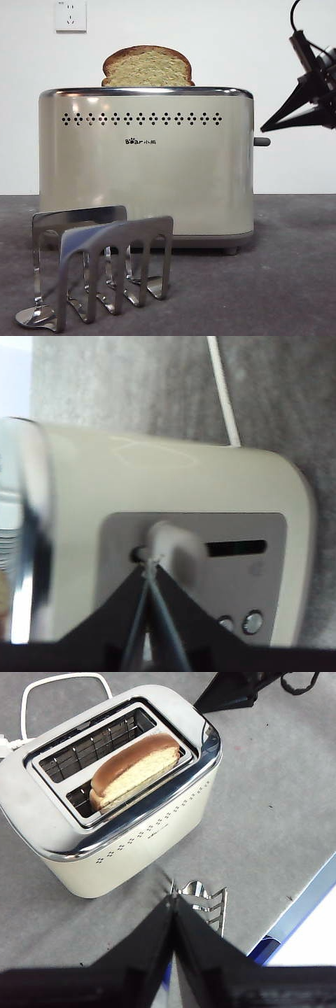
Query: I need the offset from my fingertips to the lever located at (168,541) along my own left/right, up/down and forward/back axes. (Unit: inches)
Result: I'd say 0.2 inches to the right, 0.0 inches up and 0.9 inches forward.
